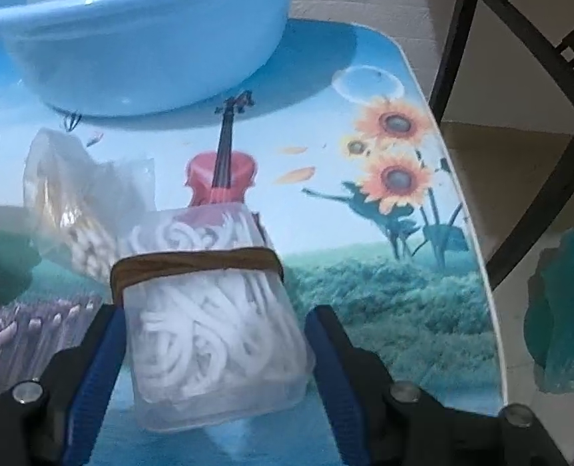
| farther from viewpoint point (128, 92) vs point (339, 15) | point (339, 15) |
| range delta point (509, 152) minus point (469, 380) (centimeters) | 85 |
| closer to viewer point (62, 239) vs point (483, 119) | point (62, 239) |
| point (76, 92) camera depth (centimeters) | 19 |
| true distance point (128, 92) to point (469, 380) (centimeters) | 21 |
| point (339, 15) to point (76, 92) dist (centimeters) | 68 |
